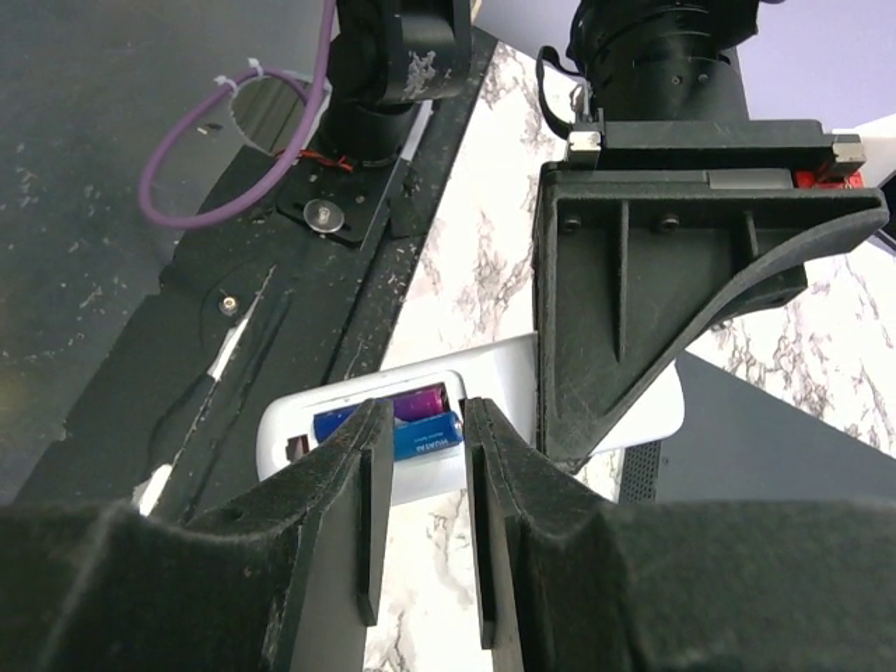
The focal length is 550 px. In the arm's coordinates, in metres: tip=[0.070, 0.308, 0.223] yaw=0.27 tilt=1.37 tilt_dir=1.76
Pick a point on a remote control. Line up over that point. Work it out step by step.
Remote control: pixel (490, 367)
Spot straight below the gripper: (401, 438)
Offset right in the picture ≈ 0.026 m
Offset up in the picture ≈ 0.024 m
Picture right, in the arm's axes = (cos(yaw), sin(yaw)) = (cos(0.27), sin(0.27)) = (0.964, 0.267)
Picture up, in the arm's axes = (-sin(yaw), cos(yaw)) = (-0.267, 0.964)
Move = offset right × picture right + offset up × picture up = 0.026 × (0.964, 0.267) + 0.024 × (-0.267, 0.964) = (0.019, 0.030) m
Target = tip + move = (0.070, 0.308) + (0.019, 0.030) = (0.089, 0.338) m
Distance to move = √(0.019² + 0.030²) = 0.036 m
Lined up before the move (within 0.02 m)? 0.036 ≥ 0.02, so no
